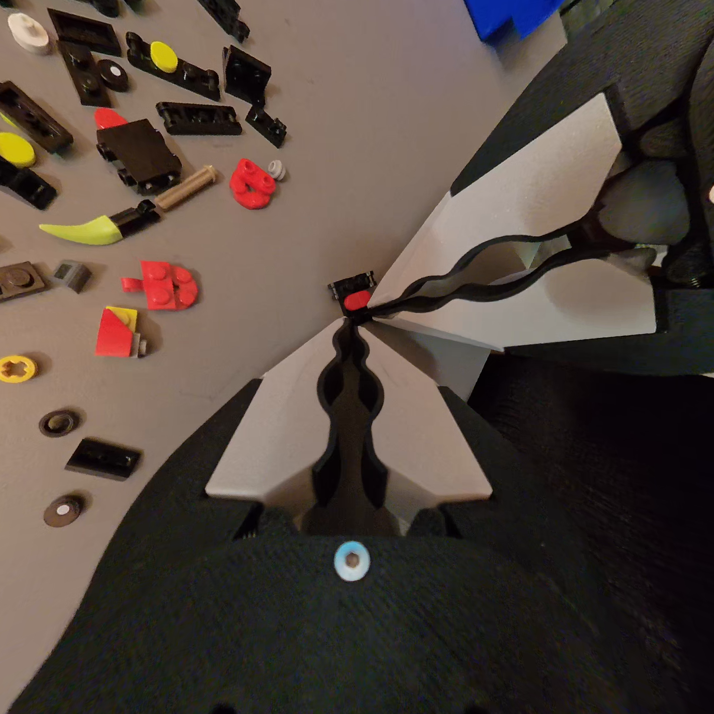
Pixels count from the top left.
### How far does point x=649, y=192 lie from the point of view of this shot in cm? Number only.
8.4

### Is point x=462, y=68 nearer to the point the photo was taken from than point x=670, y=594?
no

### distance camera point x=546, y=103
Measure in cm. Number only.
7.6

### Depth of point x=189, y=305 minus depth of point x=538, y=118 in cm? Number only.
3.1

